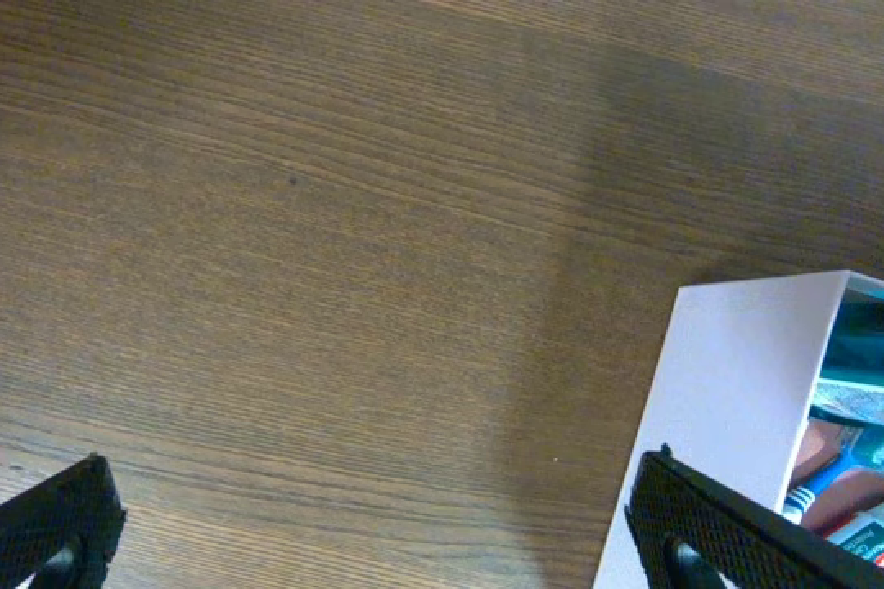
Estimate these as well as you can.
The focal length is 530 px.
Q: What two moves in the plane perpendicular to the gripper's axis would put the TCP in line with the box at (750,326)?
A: It's 14.8 centimeters to the right and 3.0 centimeters down in the gripper's frame.
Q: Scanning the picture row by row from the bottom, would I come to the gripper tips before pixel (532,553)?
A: No.
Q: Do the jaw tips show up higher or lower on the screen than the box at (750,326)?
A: In the picture, the jaw tips appear lower than the box at (750,326).
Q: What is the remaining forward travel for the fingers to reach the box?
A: That'd be 11.2 centimeters.
